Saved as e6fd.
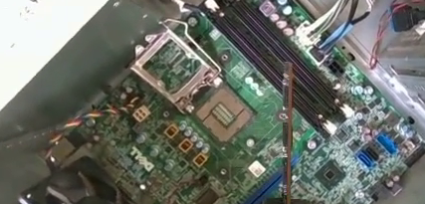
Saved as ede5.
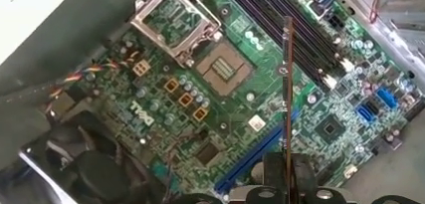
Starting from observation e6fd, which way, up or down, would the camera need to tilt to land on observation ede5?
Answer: down
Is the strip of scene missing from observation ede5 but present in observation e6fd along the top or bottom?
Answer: top
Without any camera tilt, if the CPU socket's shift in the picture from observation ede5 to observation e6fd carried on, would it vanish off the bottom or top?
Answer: bottom
